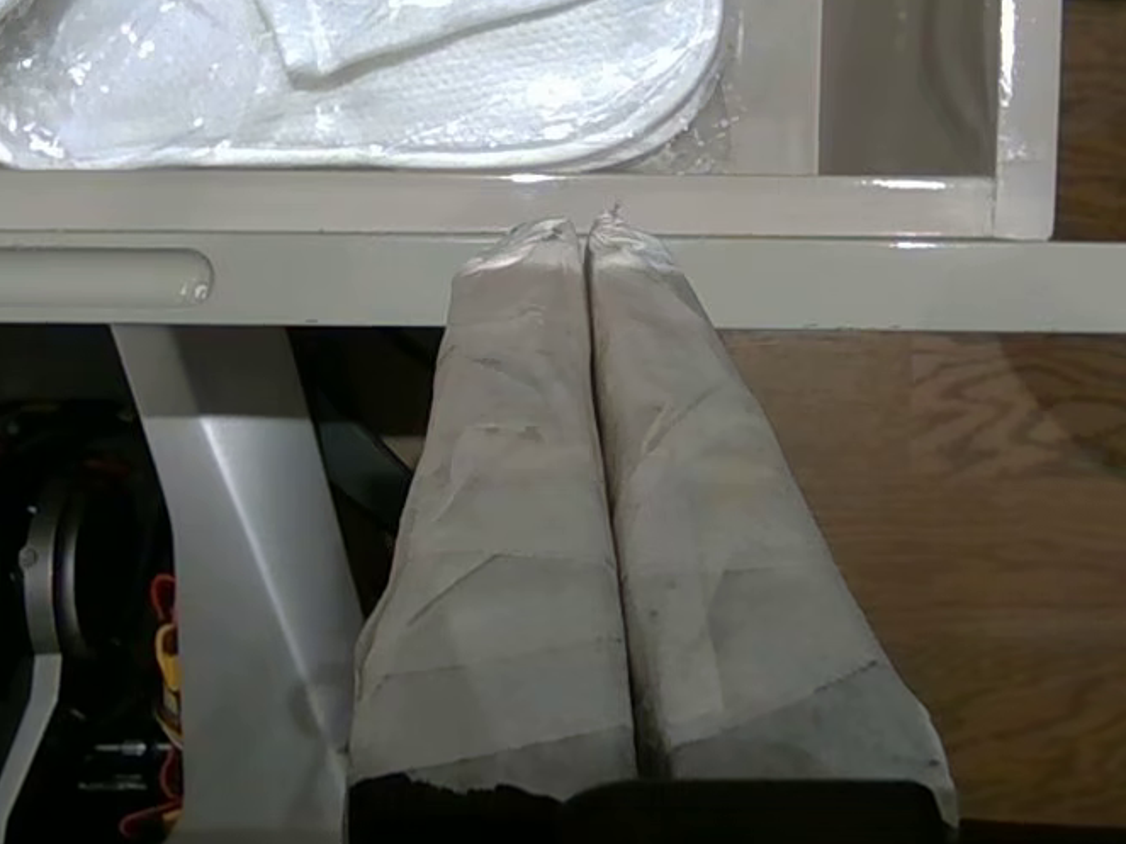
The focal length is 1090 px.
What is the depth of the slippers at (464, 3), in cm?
36.9
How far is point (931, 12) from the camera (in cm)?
29.6
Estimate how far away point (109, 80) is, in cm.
36.7
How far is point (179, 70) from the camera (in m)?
0.367
